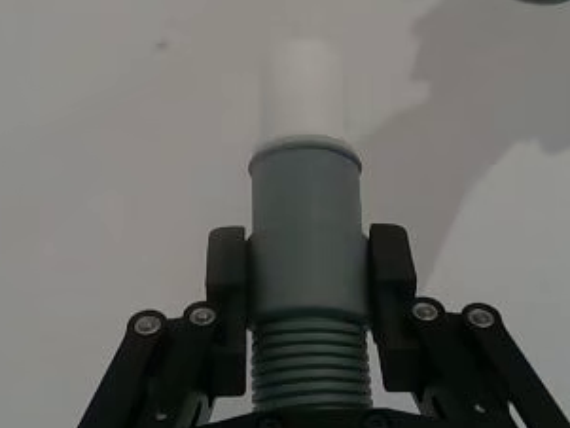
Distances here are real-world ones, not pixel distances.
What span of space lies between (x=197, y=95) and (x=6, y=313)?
13.2cm

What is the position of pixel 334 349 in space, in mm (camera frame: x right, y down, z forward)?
(9, 25, 143)

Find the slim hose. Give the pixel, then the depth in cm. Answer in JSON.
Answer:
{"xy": [302, 211], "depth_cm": 15.4}

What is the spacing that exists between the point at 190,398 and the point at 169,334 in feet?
0.060

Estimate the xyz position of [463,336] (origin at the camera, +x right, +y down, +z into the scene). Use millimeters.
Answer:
(34, 23, 144)

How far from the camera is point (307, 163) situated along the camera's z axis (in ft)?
0.515

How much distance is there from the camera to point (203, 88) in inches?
13.86

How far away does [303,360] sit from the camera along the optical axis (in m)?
0.141

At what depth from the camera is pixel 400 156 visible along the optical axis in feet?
0.975

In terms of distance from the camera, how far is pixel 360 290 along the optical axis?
0.496 ft

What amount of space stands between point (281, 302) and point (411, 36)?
0.201m

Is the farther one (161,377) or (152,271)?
(152,271)

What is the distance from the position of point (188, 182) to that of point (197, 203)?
0.013 meters

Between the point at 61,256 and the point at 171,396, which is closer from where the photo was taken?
the point at 171,396

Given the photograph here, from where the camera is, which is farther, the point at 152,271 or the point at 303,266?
the point at 152,271

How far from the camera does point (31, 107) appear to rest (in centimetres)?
38.9

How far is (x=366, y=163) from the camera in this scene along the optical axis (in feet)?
0.991

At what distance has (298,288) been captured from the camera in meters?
0.146
